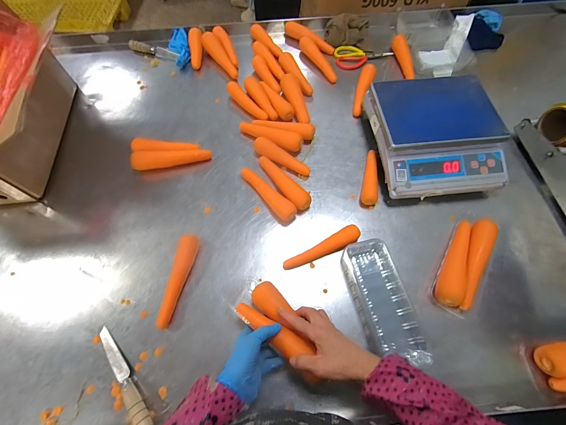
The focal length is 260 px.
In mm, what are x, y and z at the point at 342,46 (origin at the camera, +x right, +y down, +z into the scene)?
(198, -551, 867)

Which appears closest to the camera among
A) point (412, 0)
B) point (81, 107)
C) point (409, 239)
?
point (409, 239)

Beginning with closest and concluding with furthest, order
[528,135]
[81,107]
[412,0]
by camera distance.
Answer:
1. [528,135]
2. [81,107]
3. [412,0]

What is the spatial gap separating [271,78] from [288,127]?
21.4 centimetres

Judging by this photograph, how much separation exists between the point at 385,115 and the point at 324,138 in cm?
17.3

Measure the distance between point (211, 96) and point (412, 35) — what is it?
2.252 feet

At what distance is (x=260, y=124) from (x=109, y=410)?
0.687 metres

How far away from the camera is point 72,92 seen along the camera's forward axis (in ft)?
2.576

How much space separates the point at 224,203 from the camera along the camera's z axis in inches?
25.44

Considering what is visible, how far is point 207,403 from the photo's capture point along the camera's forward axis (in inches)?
13.84

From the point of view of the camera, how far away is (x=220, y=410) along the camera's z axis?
13.82 inches

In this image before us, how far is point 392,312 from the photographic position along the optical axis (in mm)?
517

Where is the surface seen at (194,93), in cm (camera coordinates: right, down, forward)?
(-27.5, -36.8, 80.8)

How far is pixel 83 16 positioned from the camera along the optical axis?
2033 mm

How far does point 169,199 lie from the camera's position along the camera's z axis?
0.652 m

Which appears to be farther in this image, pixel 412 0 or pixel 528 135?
pixel 412 0

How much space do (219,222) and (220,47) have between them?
59.2 cm

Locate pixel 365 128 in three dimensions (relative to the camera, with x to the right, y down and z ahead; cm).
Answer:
(23.2, -23.6, 73.6)

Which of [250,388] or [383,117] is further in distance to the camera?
[383,117]

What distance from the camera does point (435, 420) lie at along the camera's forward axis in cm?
31.5

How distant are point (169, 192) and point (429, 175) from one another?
63.0 centimetres

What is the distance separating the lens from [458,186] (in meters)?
0.613

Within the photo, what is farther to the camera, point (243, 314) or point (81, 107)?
point (81, 107)
